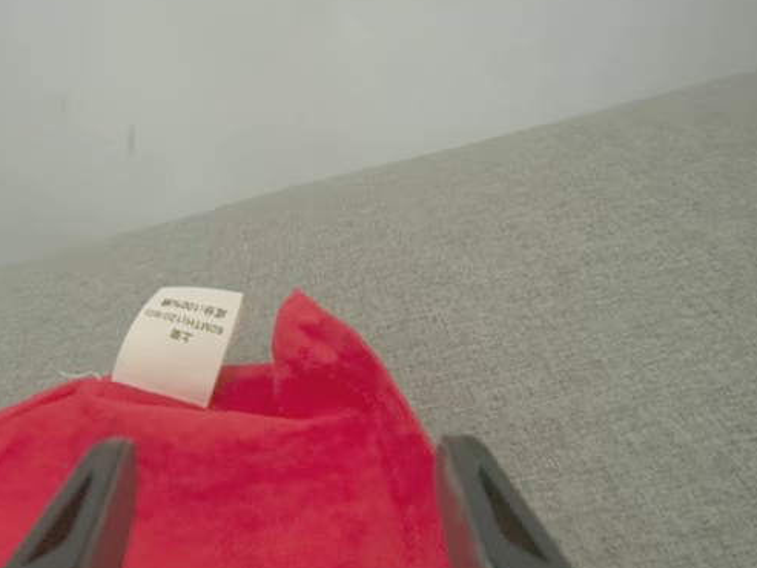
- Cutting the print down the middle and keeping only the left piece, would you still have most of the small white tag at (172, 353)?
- Yes
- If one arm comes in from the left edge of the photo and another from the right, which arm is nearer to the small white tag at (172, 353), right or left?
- Left
